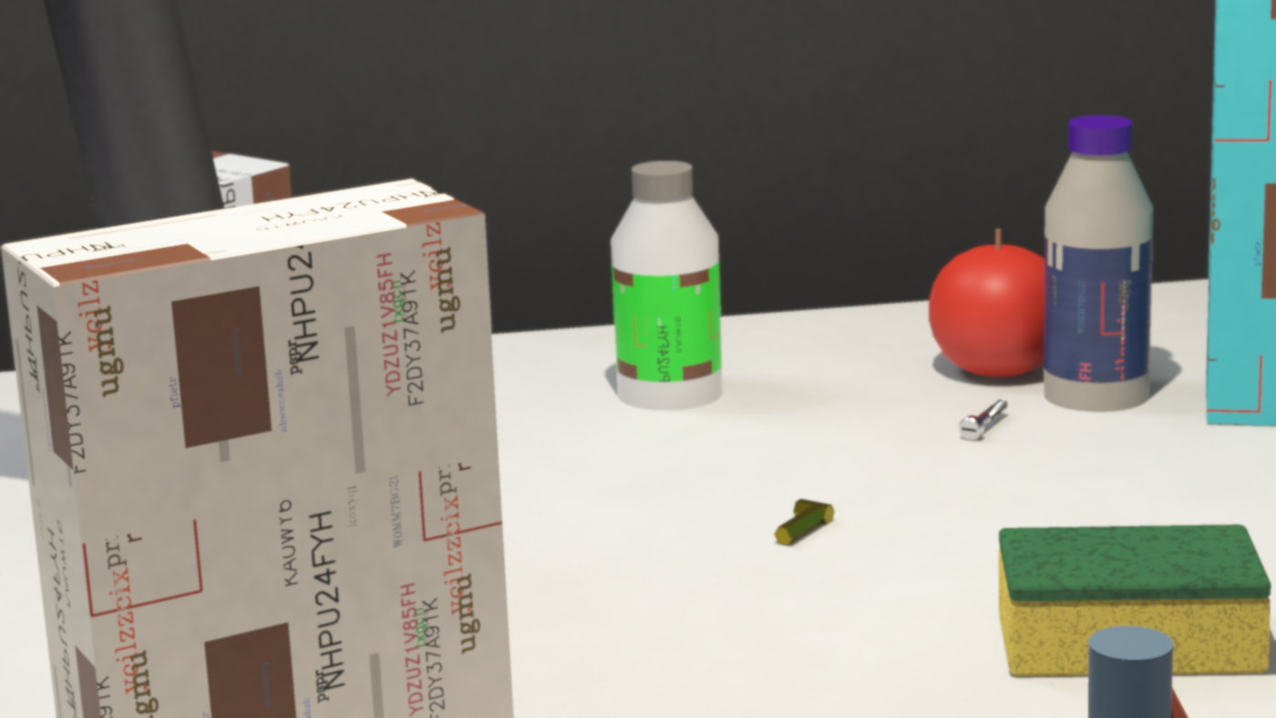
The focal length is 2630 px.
In this picture, how far from the camera is the sponge at column 1133, row 587? Give it in m.
Answer: 0.98
How far is the bottle at column 1098, row 273 from me, looking through this camera? Give it in m.
Answer: 1.27
What's the camera depth reading for the spot at column 303, row 68? Give it in m.
Answer: 1.51
is the bolt at column 977, row 423 further away than 0.6 m from cam
Answer: Yes.
